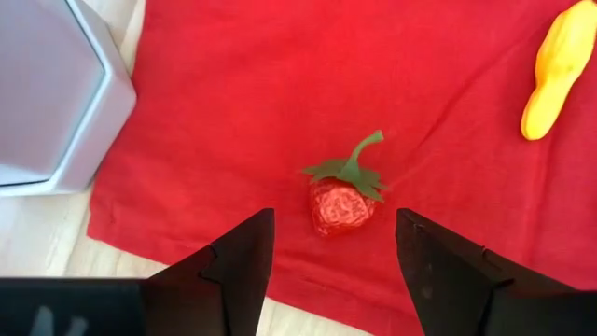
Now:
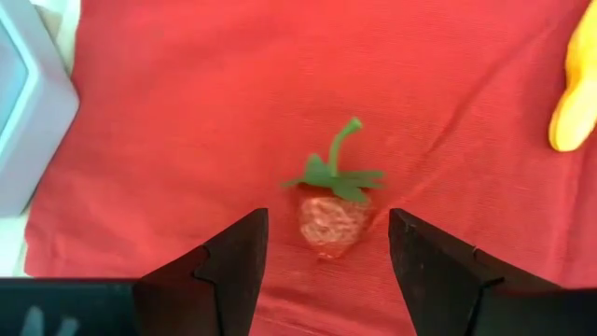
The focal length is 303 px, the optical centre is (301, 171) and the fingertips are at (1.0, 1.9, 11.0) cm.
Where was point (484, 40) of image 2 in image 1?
[470, 50]
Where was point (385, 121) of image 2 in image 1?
[387, 118]
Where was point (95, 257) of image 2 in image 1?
[145, 223]
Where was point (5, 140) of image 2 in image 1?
[82, 128]
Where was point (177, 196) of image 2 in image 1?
[214, 175]
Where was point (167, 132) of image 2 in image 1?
[207, 123]
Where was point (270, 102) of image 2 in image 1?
[293, 101]
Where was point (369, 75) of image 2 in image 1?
[376, 80]
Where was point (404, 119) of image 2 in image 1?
[402, 116]
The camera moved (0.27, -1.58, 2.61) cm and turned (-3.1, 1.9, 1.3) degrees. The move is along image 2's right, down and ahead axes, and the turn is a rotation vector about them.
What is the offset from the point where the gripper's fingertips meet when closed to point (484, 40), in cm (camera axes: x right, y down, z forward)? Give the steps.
In image 1: (470, 50)
Lens distortion: small
Corrected for the turn = (470, 50) rotated by (3.1, -1.9, -1.3) degrees = (458, 29)
Parallax in x = 458 − 484 = -26 px
Pixels from centre = 458 − 301 = 157 px
Depth = (focal length × move right − pixels from centre × move ahead) ÷ parallax = (303 × 0.27 − 157 × 2.61) ÷ (-26) = (81.81 − 409.77) ÷ (-26) = -327.96 ÷ (-26) = 12.6 cm
Right of the camera = (x − centre x) × depth ÷ focal length = (484 − 301) × 12.6 ÷ 303 = 7.6 cm
Down from the camera = (y − centre y) × depth ÷ focal length = (40 − 171) × 12.6 ÷ 303 = -5.4 cm
From the fingertips = (right, down, depth) − fingertips = (7.6, -5.4, 12.6) − (1.0, 1.9, 11.0) = (6.6, -7.3, 1.6) cm
If I closed now, would that point be between the fingertips? no
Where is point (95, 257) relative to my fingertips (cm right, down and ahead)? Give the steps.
In image 1: (145, 223)
Lens distortion: small
Corrected for the turn = (145, 223) rotated by (3.1, -1.9, -1.3) degrees = (134, 211)
Parallax in y = 211 − 257 = -46 px
Pixels from centre = 211 − 171 = 40 px
Depth = (focal length × move down − pixels from centre × move ahead) ÷ parallax = (303 × (-1.58) − 40 × 2.61) ÷ (-46) = (-478.74 − 104.4) ÷ (-46) = -583.14 ÷ (-46) = 12.7 cm
Right of the camera = (x − centre x) × depth ÷ focal length = (95 − 301) × 12.7 ÷ 303 = -8.6 cm
Down from the camera = (y − centre y) × depth ÷ focal length = (257 − 171) × 12.7 ÷ 303 = 3.6 cm
From the fingertips = (right, down, depth) − fingertips = (-8.6, 3.6, 12.7) − (1.0, 1.9, 11.0) = (-9.6, 1.7, 1.7) cm
If I closed now, would that point be between the fingertips? no
